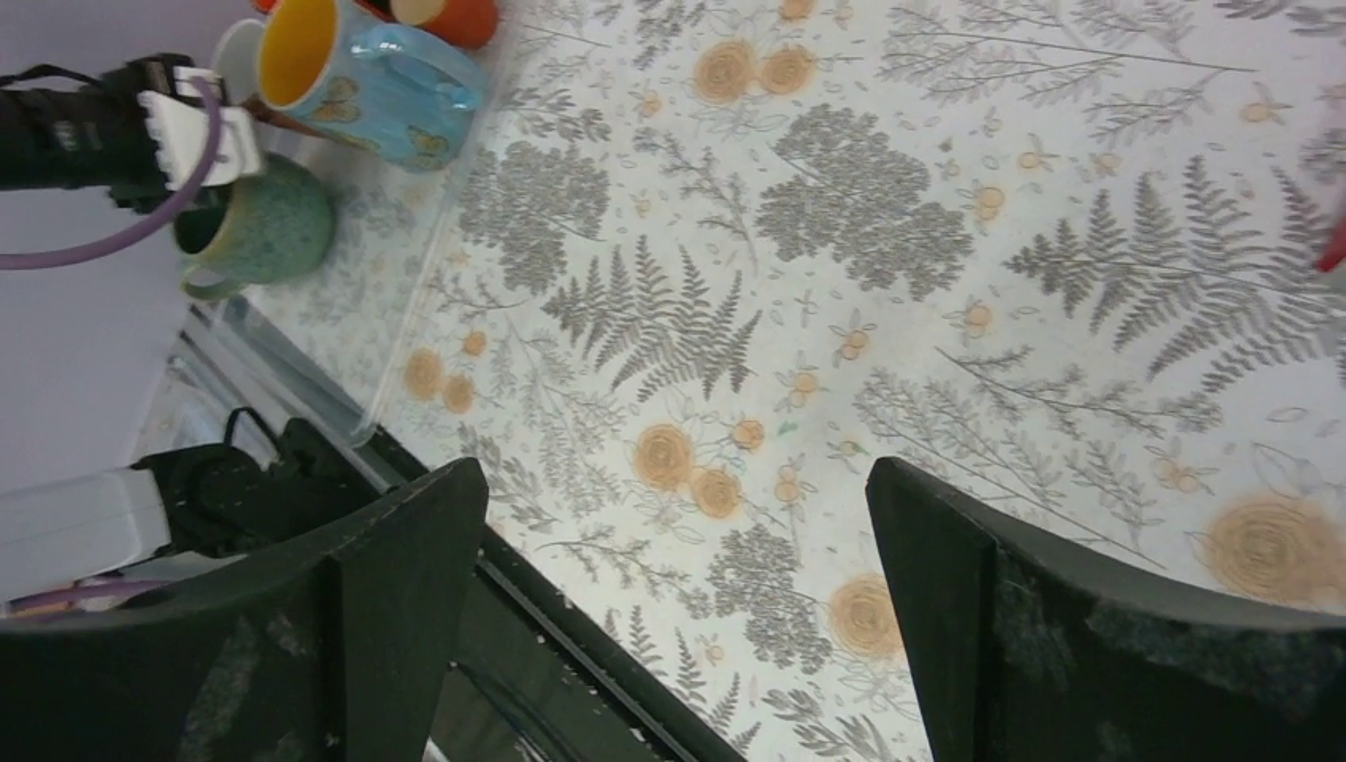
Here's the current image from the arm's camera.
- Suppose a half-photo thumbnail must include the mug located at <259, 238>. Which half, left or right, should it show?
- Left
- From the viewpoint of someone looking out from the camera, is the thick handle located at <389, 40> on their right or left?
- Left
